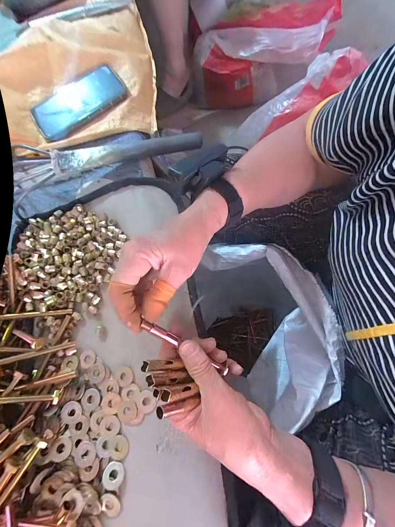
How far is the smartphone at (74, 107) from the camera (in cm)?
39.8
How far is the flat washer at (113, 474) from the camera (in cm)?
23.7
